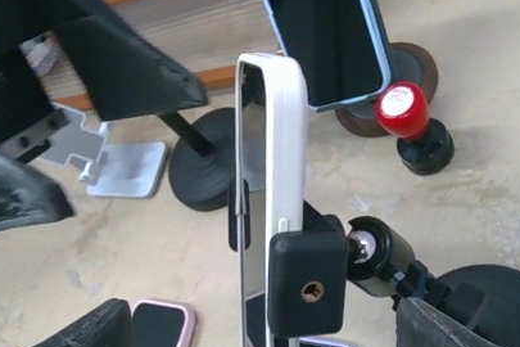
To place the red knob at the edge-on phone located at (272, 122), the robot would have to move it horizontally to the left in the image.
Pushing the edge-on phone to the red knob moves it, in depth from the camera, farther
